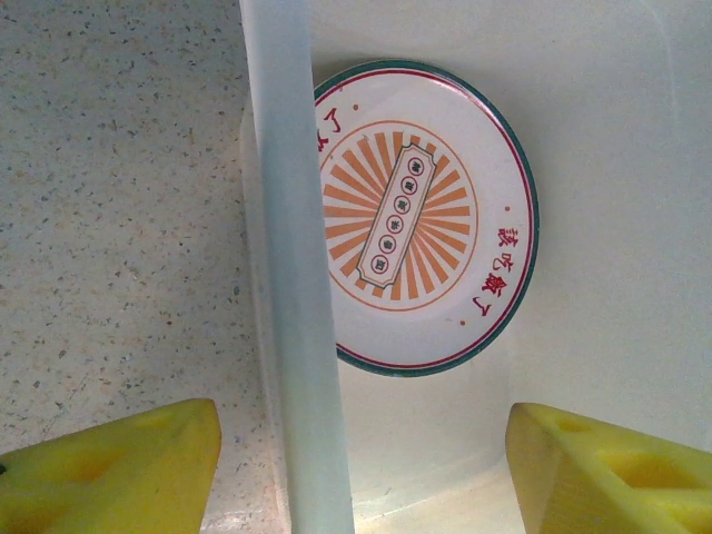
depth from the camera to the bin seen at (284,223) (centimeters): 9
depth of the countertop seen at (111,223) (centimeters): 24
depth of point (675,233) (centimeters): 22
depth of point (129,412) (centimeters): 24
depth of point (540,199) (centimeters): 29
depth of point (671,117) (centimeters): 21
